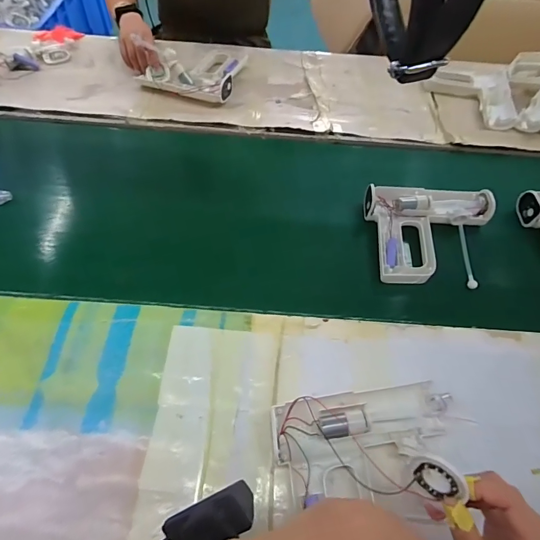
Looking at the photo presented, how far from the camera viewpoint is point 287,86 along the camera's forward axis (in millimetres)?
867

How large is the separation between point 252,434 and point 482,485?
243mm

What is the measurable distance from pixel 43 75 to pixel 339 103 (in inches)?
26.33

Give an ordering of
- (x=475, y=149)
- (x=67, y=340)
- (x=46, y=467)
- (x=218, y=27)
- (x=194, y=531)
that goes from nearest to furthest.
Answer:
(x=194, y=531), (x=46, y=467), (x=67, y=340), (x=475, y=149), (x=218, y=27)

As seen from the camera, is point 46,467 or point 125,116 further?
point 125,116

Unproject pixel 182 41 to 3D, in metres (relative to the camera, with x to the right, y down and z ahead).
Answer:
(-0.241, -0.629, 1.034)

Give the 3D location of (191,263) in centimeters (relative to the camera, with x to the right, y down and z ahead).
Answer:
(-16.3, -1.3, 77.7)

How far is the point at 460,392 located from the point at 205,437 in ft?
1.073

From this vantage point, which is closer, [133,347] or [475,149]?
[133,347]

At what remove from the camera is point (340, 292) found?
0.797m

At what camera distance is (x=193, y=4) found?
969mm

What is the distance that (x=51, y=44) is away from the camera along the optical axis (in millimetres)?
886

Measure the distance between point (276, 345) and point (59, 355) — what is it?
284 mm

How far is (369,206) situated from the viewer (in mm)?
640

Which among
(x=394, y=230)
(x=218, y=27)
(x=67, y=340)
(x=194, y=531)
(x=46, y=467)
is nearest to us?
(x=194, y=531)

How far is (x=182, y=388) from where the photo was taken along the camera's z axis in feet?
1.532

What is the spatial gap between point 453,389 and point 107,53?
1.040 metres

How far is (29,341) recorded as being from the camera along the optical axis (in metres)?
0.496

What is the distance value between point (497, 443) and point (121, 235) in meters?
0.676

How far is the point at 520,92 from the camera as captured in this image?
0.908 metres

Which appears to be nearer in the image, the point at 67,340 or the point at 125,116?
the point at 67,340

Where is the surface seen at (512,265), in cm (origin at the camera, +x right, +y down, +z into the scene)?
(44.0, -0.9, 68.2)

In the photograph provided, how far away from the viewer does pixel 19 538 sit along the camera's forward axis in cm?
39.2
